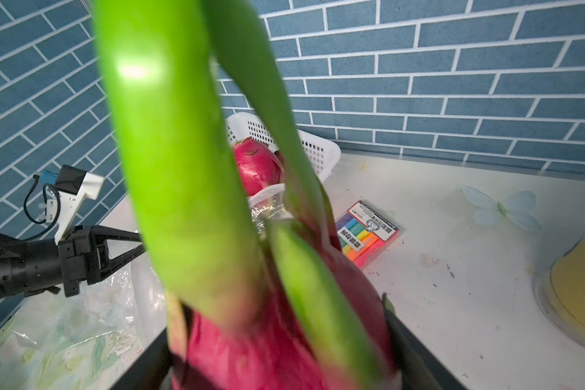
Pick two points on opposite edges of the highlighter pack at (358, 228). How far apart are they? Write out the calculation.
Physical size: about 9.3 cm
Opposite edges: (345, 214), (381, 251)
Apparent size = sqrt((381 - 345)^2 + (251 - 214)^2) = 52 px
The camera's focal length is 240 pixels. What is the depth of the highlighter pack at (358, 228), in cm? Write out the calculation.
Distance = focal length * physical size / apparent size = 240 * 9.3 / 52 = 42.9 cm
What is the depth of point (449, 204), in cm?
45.4
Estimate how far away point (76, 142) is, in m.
0.65
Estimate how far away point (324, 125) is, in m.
0.63
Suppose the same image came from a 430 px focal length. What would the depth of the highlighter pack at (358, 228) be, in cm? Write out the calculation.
Distance = focal length * physical size / apparent size = 430 * 9.3 / 52 = 76.9 cm
